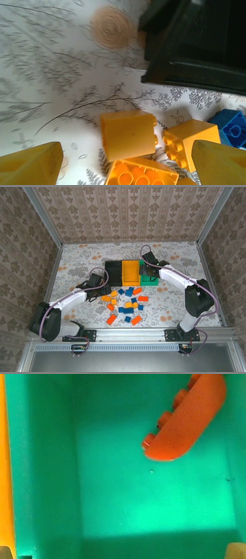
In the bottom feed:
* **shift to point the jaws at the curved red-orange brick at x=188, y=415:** 3.9 centimeters to the right, then 1.9 centimeters up
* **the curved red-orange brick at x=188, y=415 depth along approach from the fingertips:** 8.4 centimeters
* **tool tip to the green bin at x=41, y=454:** 6.4 centimeters
